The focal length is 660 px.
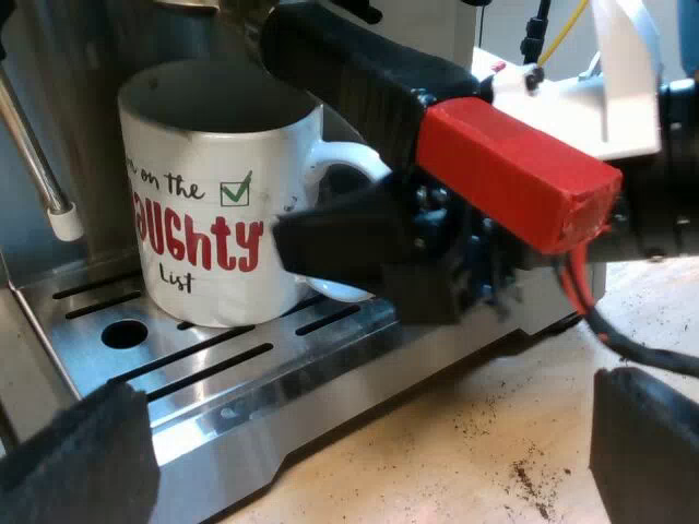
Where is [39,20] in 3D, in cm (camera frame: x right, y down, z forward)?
(-12.3, -10.0, 25.7)

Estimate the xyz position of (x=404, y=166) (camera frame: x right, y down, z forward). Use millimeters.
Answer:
(12, -29, 172)

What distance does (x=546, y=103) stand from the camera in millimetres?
241

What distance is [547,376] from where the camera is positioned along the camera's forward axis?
369mm

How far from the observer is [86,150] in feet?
0.969

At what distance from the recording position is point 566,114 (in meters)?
0.238

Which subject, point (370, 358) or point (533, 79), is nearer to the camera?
point (533, 79)

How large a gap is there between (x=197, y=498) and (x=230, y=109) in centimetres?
16.0

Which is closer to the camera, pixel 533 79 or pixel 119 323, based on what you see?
pixel 533 79

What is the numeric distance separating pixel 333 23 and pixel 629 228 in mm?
132

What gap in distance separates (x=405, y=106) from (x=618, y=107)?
0.100 meters

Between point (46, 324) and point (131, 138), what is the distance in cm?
9.4

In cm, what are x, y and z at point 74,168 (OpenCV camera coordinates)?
(-12.6, -4.9, 29.6)

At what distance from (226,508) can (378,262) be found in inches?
5.45

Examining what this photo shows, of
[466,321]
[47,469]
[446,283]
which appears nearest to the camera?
[47,469]

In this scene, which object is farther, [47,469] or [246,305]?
[246,305]

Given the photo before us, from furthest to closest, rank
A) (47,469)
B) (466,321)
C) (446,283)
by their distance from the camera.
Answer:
(466,321) > (446,283) > (47,469)

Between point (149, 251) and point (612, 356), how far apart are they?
26.5 centimetres

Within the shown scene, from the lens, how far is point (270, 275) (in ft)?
0.932

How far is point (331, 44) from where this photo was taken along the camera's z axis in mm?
187

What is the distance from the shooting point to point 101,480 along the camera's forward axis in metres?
0.100

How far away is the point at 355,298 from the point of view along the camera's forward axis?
296 millimetres

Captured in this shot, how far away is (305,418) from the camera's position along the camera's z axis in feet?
0.918
